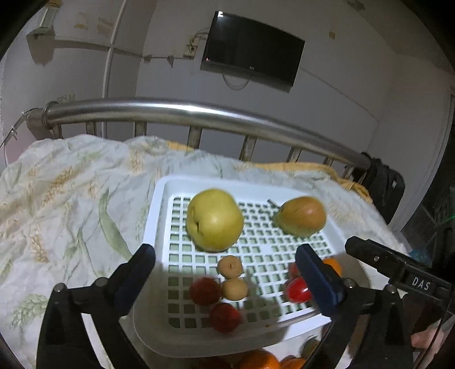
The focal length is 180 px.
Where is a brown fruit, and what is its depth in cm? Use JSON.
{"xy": [229, 267], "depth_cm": 17.6}
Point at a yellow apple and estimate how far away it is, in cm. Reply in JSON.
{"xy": [213, 215], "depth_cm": 17.8}
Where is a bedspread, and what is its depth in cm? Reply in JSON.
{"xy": [76, 197], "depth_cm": 20.4}
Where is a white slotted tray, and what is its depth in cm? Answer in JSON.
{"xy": [174, 327], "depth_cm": 12.5}
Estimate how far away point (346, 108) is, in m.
1.33
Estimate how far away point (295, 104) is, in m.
1.31
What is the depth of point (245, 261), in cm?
21.1
